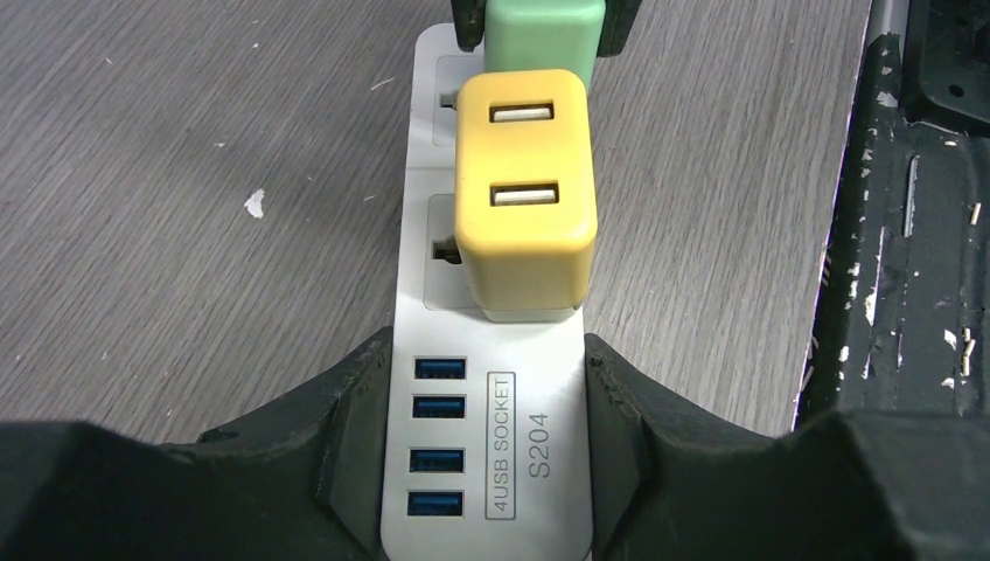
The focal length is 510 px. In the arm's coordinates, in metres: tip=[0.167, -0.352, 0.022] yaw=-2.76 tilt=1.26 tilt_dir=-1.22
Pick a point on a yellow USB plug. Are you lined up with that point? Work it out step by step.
Yellow USB plug: pixel (524, 184)
Going straight down, the gripper lands at: (486, 344)
Error right in the picture ≈ 0.003 m
Error up in the picture ≈ 0.011 m
Picture right, in the arm's axes = (cos(yaw), sin(yaw)) = (cos(-2.76), sin(-2.76)) = (-0.928, -0.372)
Picture up, in the arm's axes = (-sin(yaw), cos(yaw)) = (0.372, -0.928)
Move = error right × picture right + error up × picture up = 0.003 × (-0.928, -0.372) + 0.011 × (0.372, -0.928) = (0.001, -0.011) m
New position = tip + move = (0.167, -0.352) + (0.001, -0.011) = (0.168, -0.363) m
Length of the move = √(0.001² + (-0.011)²) = 0.011 m
Lined up (within 0.02 m)? 0.011 < 0.02, so yes
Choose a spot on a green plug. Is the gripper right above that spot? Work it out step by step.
Green plug: pixel (541, 32)
Going straight down, the gripper lands at: (486, 344)
Error right in the picture ≈ 0.008 m
Error up in the picture ≈ 0.049 m
Picture right, in the arm's axes = (cos(yaw), sin(yaw)) = (cos(-2.76), sin(-2.76)) = (-0.928, -0.372)
Picture up, in the arm's axes = (-sin(yaw), cos(yaw)) = (0.372, -0.928)
Move = error right × picture right + error up × picture up = 0.008 × (-0.928, -0.372) + 0.049 × (0.372, -0.928) = (0.011, -0.048) m
New position = tip + move = (0.167, -0.352) + (0.011, -0.048) = (0.178, -0.400) m
Length of the move = √(0.011² + (-0.048)²) = 0.049 m
Lined up (within 0.02 m)? 0.049 ≥ 0.02, so no
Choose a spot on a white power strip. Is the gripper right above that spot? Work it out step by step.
White power strip: pixel (500, 508)
Going straight down, the gripper lands at: (486, 344)
Error right in the picture ≈ 0.003 m
Error up in the picture ≈ -0.044 m
Picture right, in the arm's axes = (cos(yaw), sin(yaw)) = (cos(-2.76), sin(-2.76)) = (-0.928, -0.372)
Picture up, in the arm's axes = (-sin(yaw), cos(yaw)) = (0.372, -0.928)
Move = error right × picture right + error up × picture up = 0.003 × (-0.928, -0.372) + (-0.044) × (0.372, -0.928) = (-0.019, 0.040) m
New position = tip + move = (0.167, -0.352) + (-0.019, 0.040) = (0.148, -0.312) m
Length of the move = √((-0.019)² + 0.040²) = 0.044 m
Lined up (within 0.02 m)? 0.044 ≥ 0.02, so no
